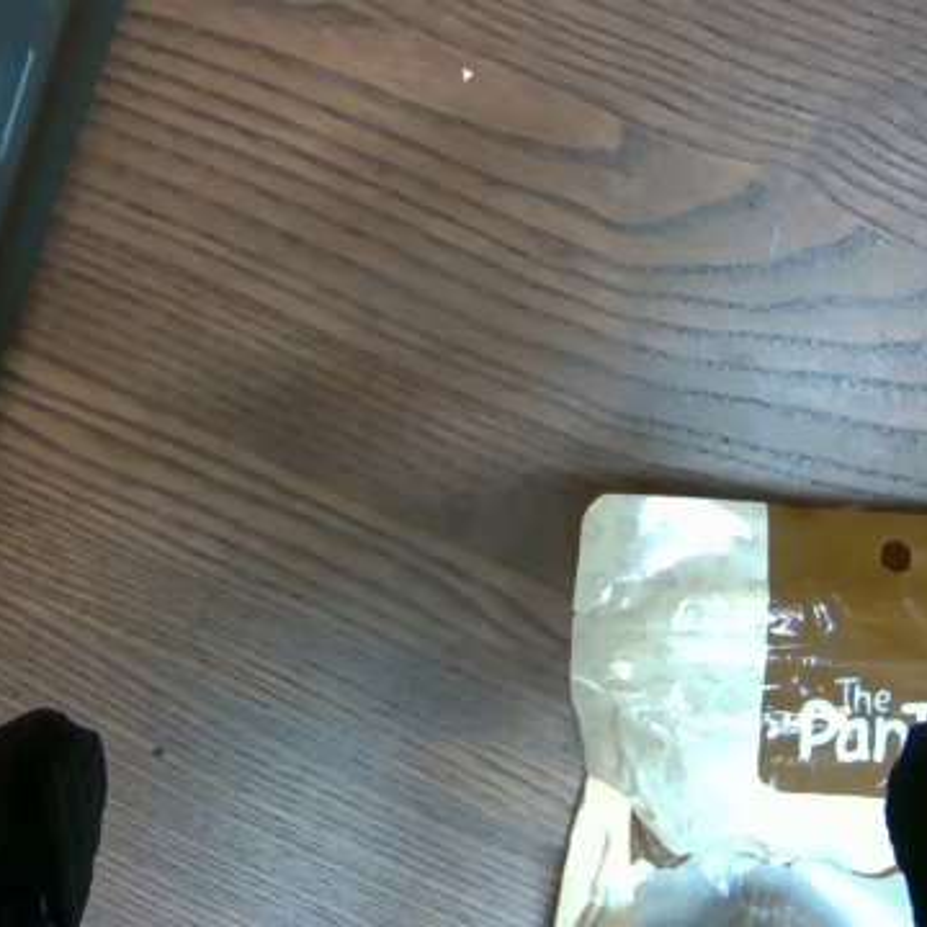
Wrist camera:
how far ahead of the gripper tips is the brown snack bag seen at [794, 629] along its axis
A rough figure will do.
Answer: Around 3 in
Determine the left-right offset of the brown snack bag from the fingertips. A rough figure will do.
Answer: Right by 3 in
